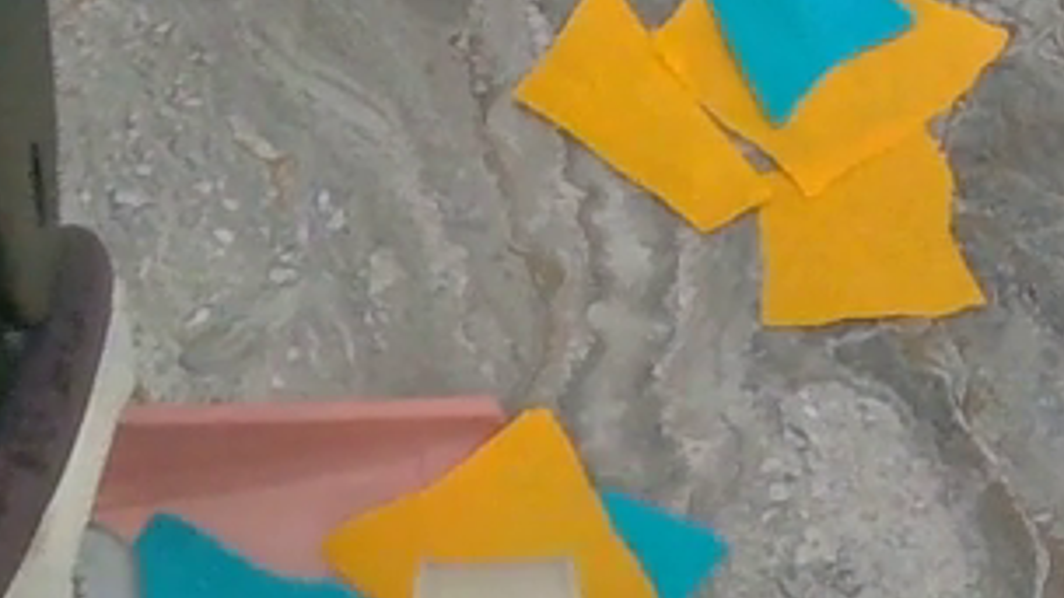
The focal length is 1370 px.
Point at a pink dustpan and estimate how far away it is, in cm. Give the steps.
Location: (260, 473)
Edges: (299, 402), (303, 574)
Size in pixels = √((303 − 299)² + (574 − 402)²) = 172 px
Physical size ≈ 3.2 cm
Distance from the camera = focal length × physical size / size in pixels = 1370 × 3.2 / 172 = 25.5 cm
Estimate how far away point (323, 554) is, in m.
0.26
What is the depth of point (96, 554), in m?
0.17
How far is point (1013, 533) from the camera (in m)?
0.27
